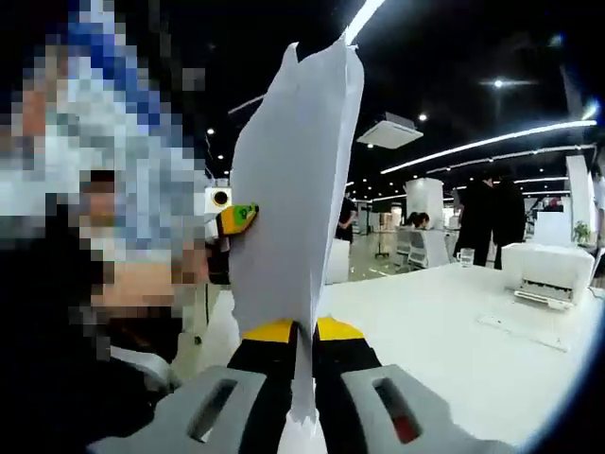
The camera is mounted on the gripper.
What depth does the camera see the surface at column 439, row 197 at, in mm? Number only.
5414
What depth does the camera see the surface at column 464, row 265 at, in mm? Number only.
746
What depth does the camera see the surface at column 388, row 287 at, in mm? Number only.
615
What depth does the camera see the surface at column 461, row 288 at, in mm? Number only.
497
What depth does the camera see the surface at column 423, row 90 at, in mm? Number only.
1926
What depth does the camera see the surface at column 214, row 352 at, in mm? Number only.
267
